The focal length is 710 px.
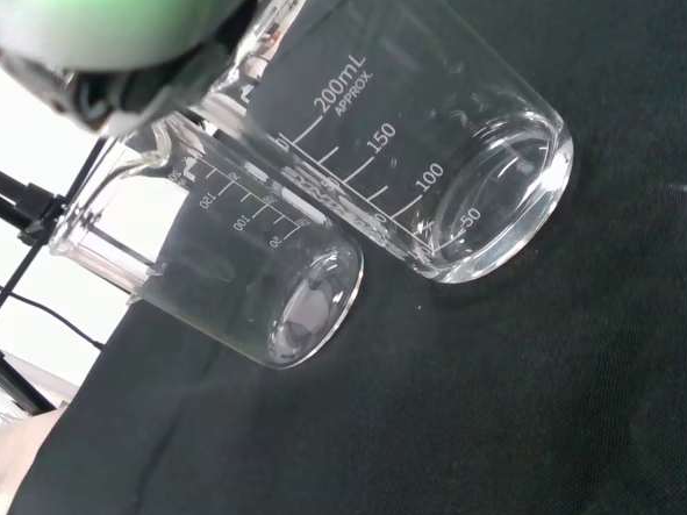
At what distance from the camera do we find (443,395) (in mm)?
191

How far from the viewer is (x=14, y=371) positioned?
69.5 centimetres

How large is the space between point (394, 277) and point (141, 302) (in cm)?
33.7

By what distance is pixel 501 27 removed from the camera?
0.958 ft

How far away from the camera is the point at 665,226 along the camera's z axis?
16.2 cm

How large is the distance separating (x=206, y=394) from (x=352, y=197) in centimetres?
17.0

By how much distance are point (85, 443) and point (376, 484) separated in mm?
301

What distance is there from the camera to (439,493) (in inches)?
6.75

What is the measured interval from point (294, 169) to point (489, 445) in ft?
0.282

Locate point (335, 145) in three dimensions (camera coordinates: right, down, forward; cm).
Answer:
(-0.2, -2.8, 18.0)

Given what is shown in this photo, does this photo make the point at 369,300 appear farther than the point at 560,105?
Yes

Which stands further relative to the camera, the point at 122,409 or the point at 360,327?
the point at 122,409

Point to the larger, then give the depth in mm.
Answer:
(442, 156), 189 mm

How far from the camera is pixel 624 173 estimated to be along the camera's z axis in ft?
0.600

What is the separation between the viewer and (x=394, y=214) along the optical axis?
0.195 m

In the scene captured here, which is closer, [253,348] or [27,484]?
[253,348]

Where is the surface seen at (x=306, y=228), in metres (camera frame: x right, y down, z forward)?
(-0.015, -0.012, 0.293)

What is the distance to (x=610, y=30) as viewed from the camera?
22.5 cm
